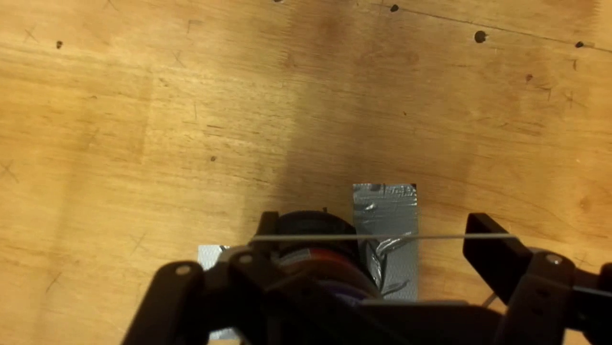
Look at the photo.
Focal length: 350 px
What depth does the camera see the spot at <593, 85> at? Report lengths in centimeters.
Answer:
Approximately 27.3 cm.
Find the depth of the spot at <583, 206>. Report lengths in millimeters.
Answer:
I'd say 271 mm.
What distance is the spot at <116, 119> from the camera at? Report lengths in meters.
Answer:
Approximately 0.263 m.
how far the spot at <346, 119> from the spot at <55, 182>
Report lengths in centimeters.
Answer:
Around 22.3 cm.
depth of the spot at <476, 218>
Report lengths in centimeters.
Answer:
15.1 cm, roughly.
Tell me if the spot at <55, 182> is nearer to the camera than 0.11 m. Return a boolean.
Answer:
false
